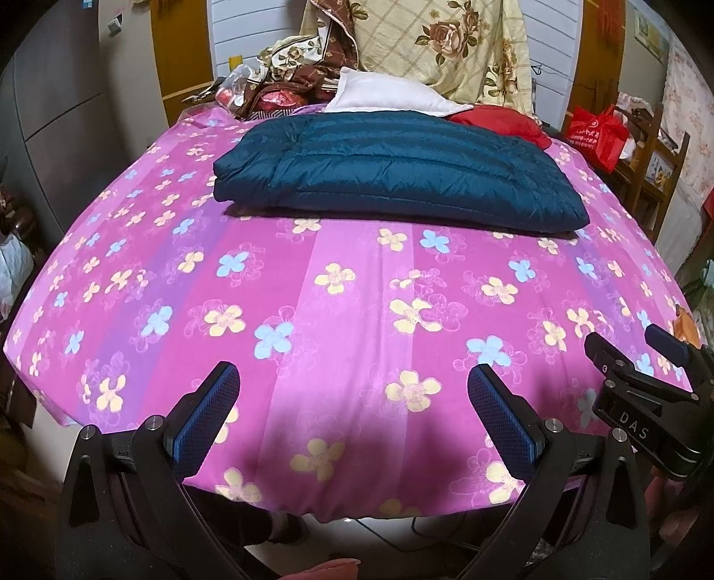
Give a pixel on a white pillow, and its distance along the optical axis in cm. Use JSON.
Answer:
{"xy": [388, 91], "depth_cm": 65.8}

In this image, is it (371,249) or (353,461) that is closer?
(353,461)

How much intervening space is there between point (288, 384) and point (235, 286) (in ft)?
0.410

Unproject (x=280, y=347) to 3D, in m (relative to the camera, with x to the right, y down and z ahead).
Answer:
(-0.063, 0.047, 0.228)

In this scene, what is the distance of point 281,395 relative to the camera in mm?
201

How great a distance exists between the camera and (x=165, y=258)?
300 millimetres

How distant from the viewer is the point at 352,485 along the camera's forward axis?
158mm

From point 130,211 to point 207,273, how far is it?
1.050 feet

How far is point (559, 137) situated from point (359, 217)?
1.394 m

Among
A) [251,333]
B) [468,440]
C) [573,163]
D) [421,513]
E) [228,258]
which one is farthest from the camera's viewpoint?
[573,163]

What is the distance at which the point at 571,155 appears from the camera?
600mm

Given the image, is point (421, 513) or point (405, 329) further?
point (405, 329)

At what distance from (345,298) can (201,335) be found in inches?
5.67

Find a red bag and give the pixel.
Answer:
(597,134)

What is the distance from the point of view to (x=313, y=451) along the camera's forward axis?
174mm

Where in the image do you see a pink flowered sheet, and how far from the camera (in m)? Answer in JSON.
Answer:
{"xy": [347, 321], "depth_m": 0.247}

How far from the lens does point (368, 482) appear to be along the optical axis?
16.0 cm

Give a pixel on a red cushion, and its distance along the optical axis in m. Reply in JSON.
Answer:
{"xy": [495, 123], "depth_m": 0.585}

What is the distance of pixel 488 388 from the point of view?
0.092 m

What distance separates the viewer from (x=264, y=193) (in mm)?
311

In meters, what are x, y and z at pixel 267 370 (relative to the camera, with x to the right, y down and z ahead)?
(-0.071, 0.065, 0.214)
